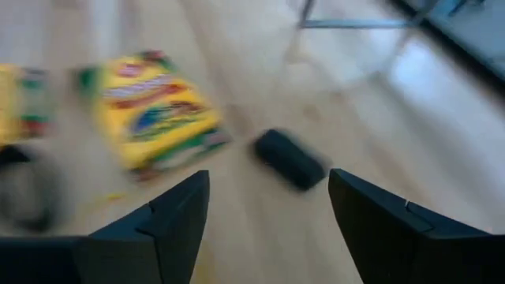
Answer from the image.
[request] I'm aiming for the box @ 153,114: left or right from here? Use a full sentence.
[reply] From the hand's current position, the box @ 153,114 is to the left.
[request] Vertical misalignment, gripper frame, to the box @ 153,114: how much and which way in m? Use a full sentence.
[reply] The vertical component of the box @ 153,114's offset from the gripper axis, in the wrist image, is 0.009m up.
